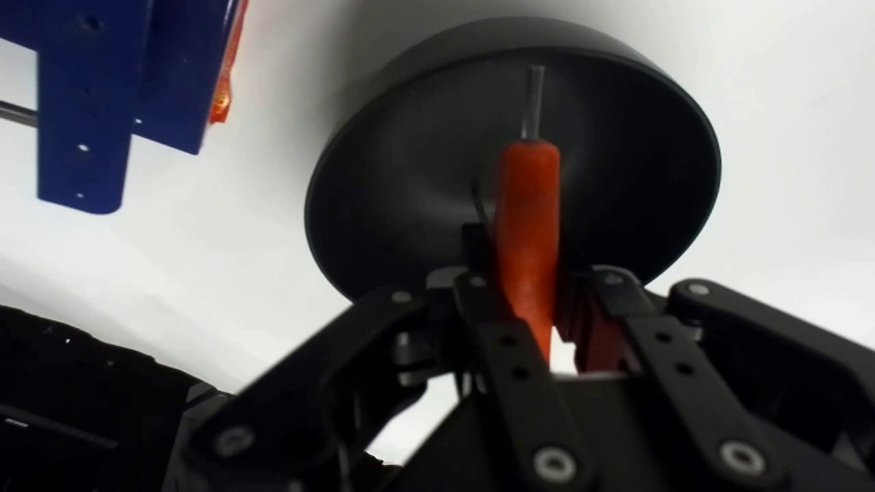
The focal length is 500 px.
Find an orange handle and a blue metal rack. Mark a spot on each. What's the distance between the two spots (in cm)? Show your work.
Orange handle: pixel (527, 207), depth ≈ 14.2 cm
Blue metal rack: pixel (132, 52), depth ≈ 17.3 cm
Offset across the image ≈ 14.3 cm
Depth offset = 17.3 - 14.2 = 3.1 cm
Distance = √(offset across the image² + depth offset²) = √(14.3² + 3.1²) = 14.6 cm
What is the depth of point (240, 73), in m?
0.277
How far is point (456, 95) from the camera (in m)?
0.281
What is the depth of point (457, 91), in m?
0.280
